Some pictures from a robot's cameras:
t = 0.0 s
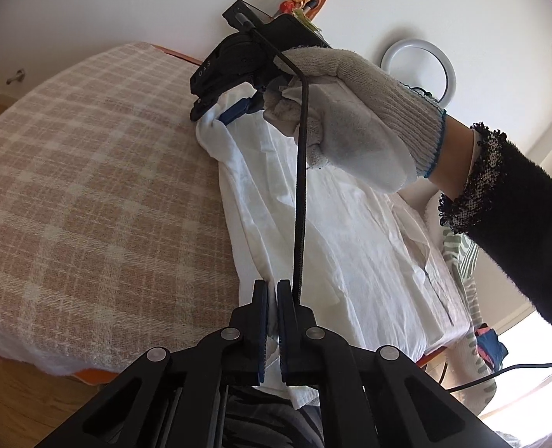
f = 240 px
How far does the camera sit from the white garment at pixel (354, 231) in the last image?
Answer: 0.324 m
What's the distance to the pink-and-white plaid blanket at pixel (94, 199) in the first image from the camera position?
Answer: 0.131 m
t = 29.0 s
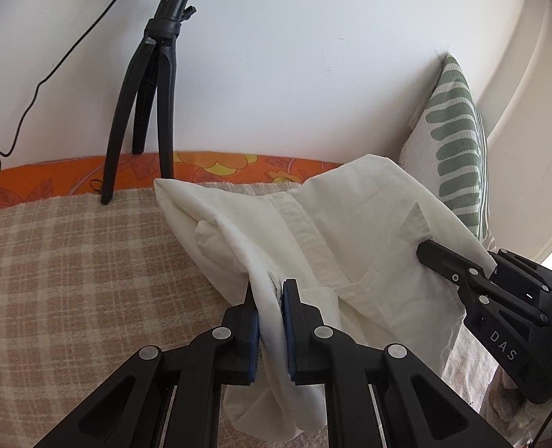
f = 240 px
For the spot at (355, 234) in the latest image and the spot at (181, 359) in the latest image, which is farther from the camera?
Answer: The spot at (355, 234) in the latest image
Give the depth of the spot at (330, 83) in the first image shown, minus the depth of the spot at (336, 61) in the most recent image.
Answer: -0.162 m
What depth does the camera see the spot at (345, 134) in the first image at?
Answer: 0.142 m
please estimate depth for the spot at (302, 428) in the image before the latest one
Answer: 0.147 m
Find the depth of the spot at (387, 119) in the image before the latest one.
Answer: 0.129 m
